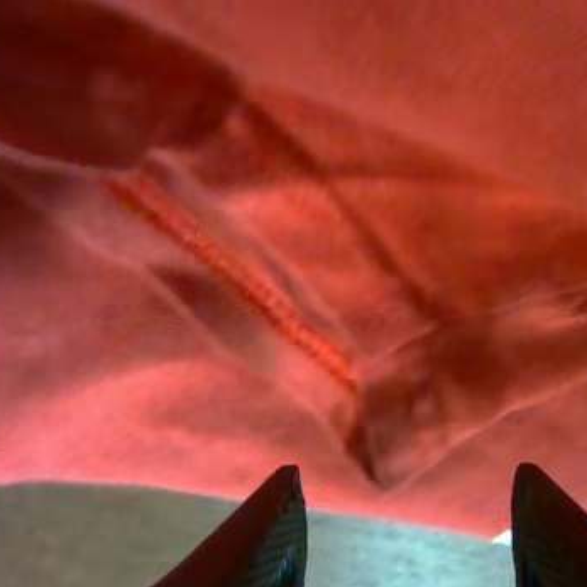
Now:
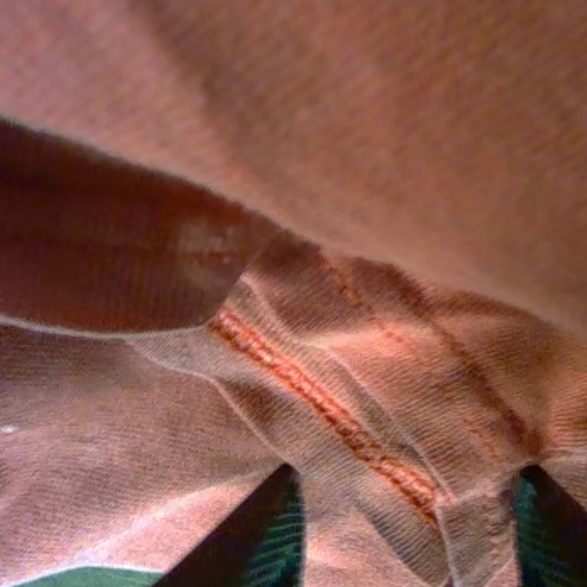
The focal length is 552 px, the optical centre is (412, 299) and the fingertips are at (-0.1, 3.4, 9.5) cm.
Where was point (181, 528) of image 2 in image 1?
[118, 425]
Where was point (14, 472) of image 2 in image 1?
out of view
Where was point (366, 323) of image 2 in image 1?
[270, 191]
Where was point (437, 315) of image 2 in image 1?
[330, 180]
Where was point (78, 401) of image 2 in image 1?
[17, 288]
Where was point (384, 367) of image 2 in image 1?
[292, 236]
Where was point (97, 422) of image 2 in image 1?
[35, 312]
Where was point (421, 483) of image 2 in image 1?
[338, 353]
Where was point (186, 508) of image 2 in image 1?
[122, 401]
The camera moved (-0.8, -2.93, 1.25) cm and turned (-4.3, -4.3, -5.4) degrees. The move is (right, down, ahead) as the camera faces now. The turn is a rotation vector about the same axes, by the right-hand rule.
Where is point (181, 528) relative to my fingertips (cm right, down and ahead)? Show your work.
Match in image 1: (118, 425)
Lens distortion: small
With the camera's turn undone = (118, 425) rotated by (4.3, 4.3, 5.4) degrees = (164, 354)
Shift in y = 354 - 528 = -174 px
Pixels from centre = 354 - 299 = 55 px
Depth = (focal length · move down - pixels from centre · move ahead) / shift = (552 · (-2.93) - 55 · 1.25) / (-174) = (-1617.36 - 68.75) / (-174) = -1686.11 / (-174) = 9.7 cm
Right of the camera = (x - centre x) · depth / focal length = (181 - 412) · 9.7 / 552 = -4.1 cm
Down from the camera = (y - centre y) · depth / focal length = (528 - 299) · 9.7 / 552 = 4.0 cm
From the fingertips = (right, down, depth) - fingertips = (-4.1, 4.0, 9.7) - (-0.1, 3.4, 9.5) = (-4.0, 0.6, 0.2) cm
Between the fingers? maybe
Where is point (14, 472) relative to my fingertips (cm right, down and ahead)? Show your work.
Match in image 1: out of view, so can't triangulate
Estimated depth ≈ 8.2 cm
Right of the camera = (x - centre x) · depth / focal length = (14 - 412) · 8.2 / 552 = -5.9 cm
Down from the camera = (y - centre y) · depth / focal length = (472 - 299) · 8.2 / 552 = 2.6 cm
From the fingertips = (right, down, depth) - fingertips = (-5.9, 2.6, 8.2) - (-0.1, 3.4, 9.5) = (-5.8, -0.8, -1.3) cm
Between the fingers? no
